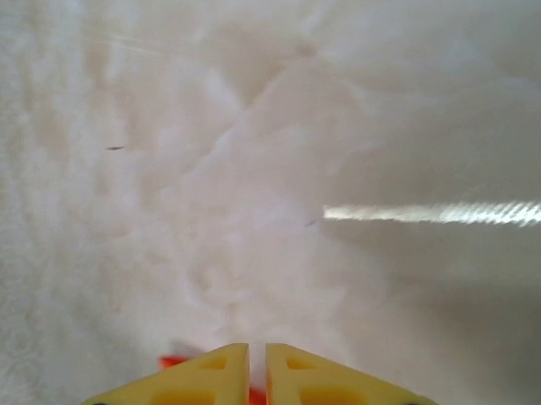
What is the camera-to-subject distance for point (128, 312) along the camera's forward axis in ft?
0.704

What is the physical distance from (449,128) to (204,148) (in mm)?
94

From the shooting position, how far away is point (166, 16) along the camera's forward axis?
173mm

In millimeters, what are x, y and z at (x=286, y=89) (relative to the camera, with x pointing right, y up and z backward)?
(5, 37, -130)

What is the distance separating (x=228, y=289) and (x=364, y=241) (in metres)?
0.064

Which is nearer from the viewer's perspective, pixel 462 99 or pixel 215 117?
pixel 462 99

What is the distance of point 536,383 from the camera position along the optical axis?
88 millimetres

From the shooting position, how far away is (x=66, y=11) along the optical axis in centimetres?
24.4

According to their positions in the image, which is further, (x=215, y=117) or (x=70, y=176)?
(x=70, y=176)

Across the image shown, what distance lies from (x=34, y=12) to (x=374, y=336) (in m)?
0.317

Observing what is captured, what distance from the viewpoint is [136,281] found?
207 millimetres

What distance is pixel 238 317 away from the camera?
0.502 ft

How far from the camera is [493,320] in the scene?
93mm

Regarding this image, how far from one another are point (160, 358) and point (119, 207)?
0.082 metres

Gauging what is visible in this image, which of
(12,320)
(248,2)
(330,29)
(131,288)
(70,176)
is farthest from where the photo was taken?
(12,320)

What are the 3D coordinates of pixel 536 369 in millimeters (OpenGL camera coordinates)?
(58, -36, -87)

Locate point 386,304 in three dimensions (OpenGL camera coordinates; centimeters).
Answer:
(3.2, -2.8, -11.1)

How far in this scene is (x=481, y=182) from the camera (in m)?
0.093

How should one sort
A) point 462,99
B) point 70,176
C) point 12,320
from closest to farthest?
point 462,99 < point 70,176 < point 12,320

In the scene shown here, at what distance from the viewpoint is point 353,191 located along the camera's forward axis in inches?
4.56

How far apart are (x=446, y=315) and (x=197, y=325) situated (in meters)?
0.107

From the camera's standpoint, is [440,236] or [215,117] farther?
[215,117]

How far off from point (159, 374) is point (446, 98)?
3.46 inches
